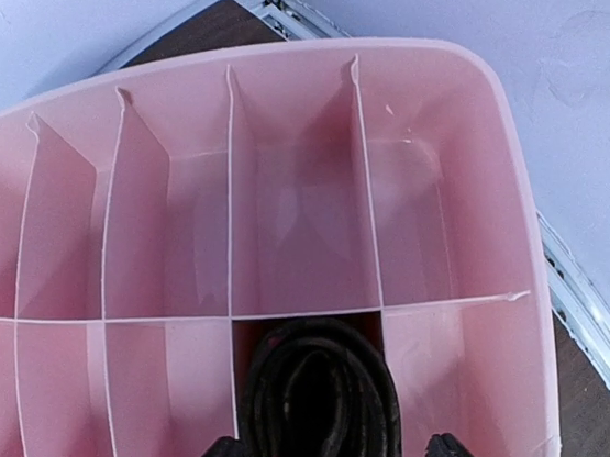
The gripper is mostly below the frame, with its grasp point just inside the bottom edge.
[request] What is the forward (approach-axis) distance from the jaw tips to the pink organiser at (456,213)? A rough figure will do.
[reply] approximately 14 centimetres
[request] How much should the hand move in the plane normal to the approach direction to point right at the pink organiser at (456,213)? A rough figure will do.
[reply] 7 centimetres right; 3 centimetres up
